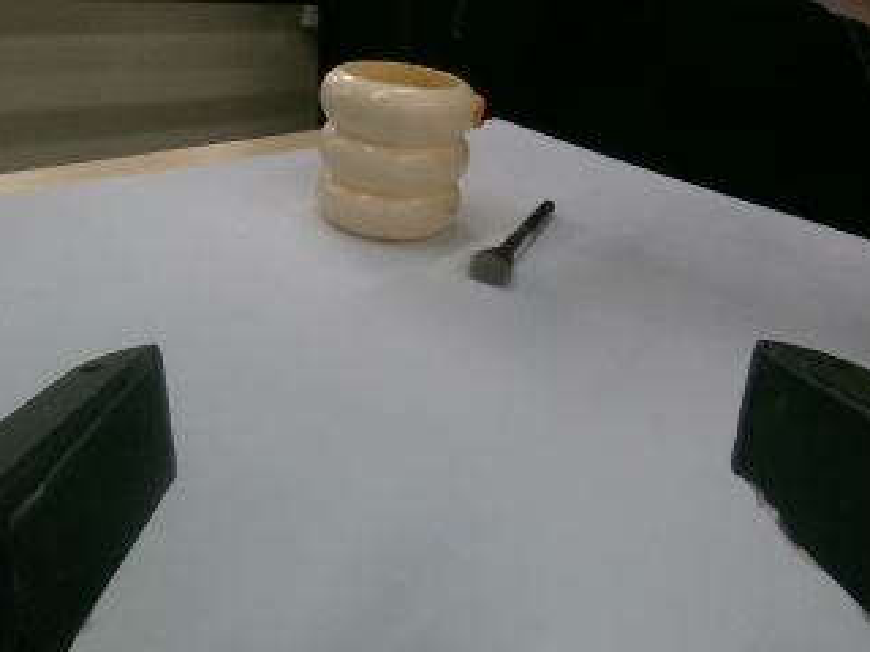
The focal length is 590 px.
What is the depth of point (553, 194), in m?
0.519
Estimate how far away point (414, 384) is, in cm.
27.2
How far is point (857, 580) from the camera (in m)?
0.069
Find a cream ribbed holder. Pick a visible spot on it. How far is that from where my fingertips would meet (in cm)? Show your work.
Where the fingertips would meet: at (445, 366), depth ≈ 11.4 cm
Cream ribbed holder: at (392, 150), depth ≈ 36.1 cm
Ahead = object depth − fingertip depth = 36.1 − 11.4 = 24.7 cm
Right of the fingertips ≈ -1.1 cm
Down from the fingertips ≈ -11.5 cm
Straight-line distance = √(ahead² + right² + down²) = √(24.7² + (-1.1)² + (-11.5)²) = 27.3 cm
